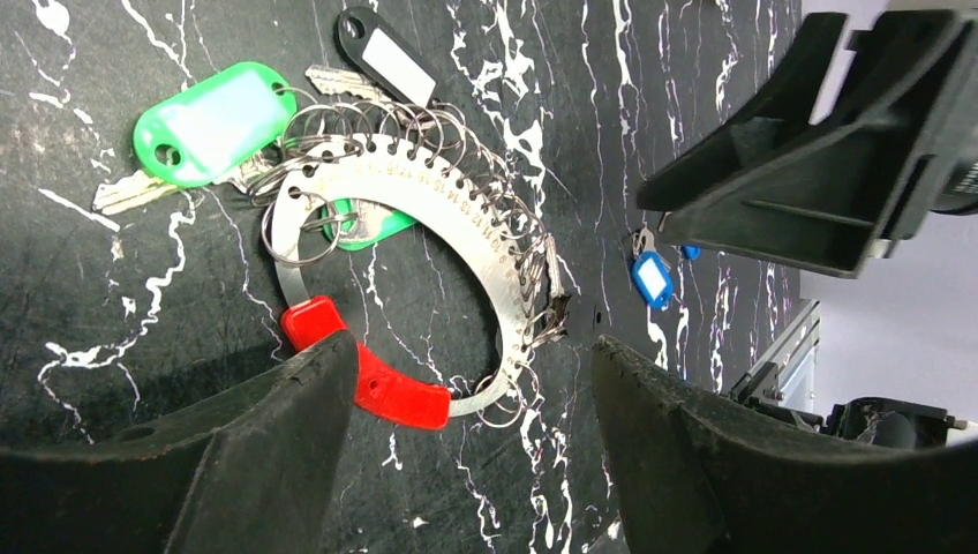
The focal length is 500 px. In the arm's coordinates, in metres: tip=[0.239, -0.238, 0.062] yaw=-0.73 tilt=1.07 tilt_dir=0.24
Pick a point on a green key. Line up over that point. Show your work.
Green key: at (198, 133)
Where the gripper would land: (378, 323)
Error right in the image ~ -0.060 m
Error up in the image ~ 0.058 m
Image right, in the arm's axes = (cos(yaw), sin(yaw)) = (cos(-0.73), sin(-0.73)) = (0.745, -0.667)
Image up, in the arm's axes = (-sin(yaw), cos(yaw)) = (0.667, 0.745)
Move = error right * image right + error up * image up = -0.060 * (0.745, -0.667) + 0.058 * (0.667, 0.745) = (-0.006, 0.083) m
Target = tip + move = (0.239, -0.238) + (-0.006, 0.083) = (0.233, -0.155) m
Length of the move = sqrt((-0.006)**2 + 0.083**2) = 0.083 m
Already lined up (within 0.02 m)? 0.083 >= 0.02, so no
